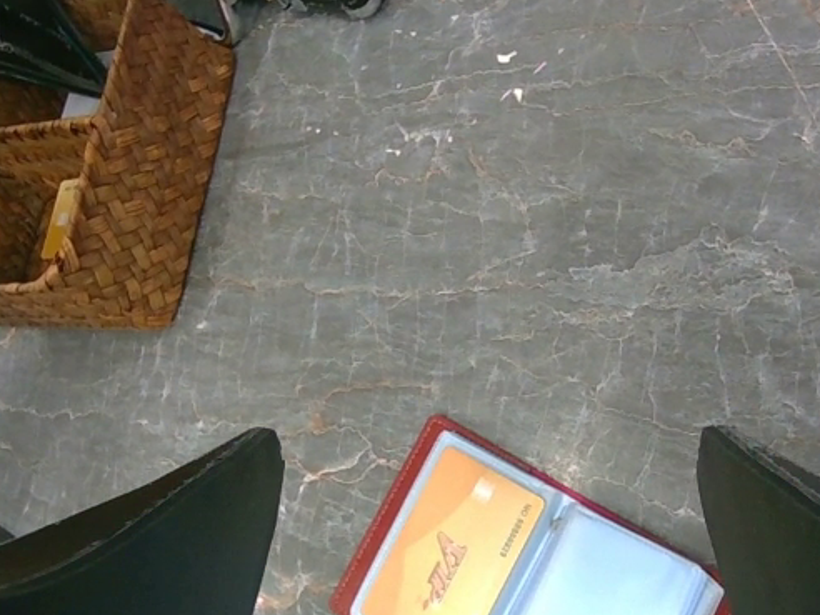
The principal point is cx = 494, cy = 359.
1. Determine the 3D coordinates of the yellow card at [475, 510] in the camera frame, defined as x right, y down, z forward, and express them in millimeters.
(-8, 66, 314)
